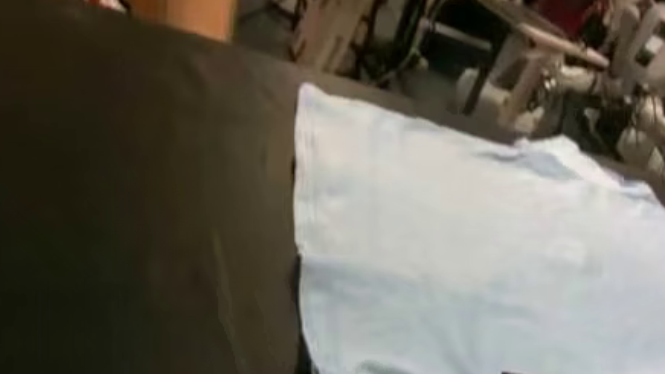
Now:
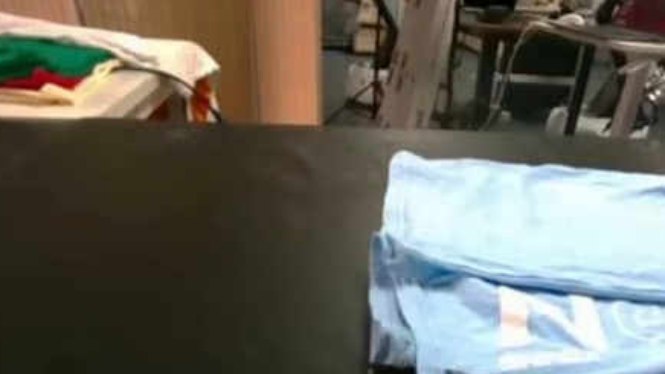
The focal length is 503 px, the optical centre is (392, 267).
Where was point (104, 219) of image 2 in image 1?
out of view
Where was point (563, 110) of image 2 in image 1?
[474, 73]
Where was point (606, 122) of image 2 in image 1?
[505, 96]
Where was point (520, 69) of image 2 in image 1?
[446, 20]
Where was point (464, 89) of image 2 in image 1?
[387, 25]
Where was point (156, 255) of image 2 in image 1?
[49, 131]
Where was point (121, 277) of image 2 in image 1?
[14, 143]
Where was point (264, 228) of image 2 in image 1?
[152, 129]
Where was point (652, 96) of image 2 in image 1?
[547, 84]
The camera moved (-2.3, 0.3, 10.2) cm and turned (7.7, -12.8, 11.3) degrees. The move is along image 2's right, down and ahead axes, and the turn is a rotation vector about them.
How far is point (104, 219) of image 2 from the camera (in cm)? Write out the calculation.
Same point in image 1: out of view, so can't triangulate
Estimated depth ≈ 35.5 cm
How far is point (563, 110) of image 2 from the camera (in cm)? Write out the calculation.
Same point in image 1: (474, 73)
Lens distortion: small
Without the rotation = (474, 73) rotated by (-7.7, 12.8, -11.3) degrees = (554, 116)
Disparity in x = 554 - 563 = -9 px, too small to triangulate
Estimated depth ≈ 298.4 cm
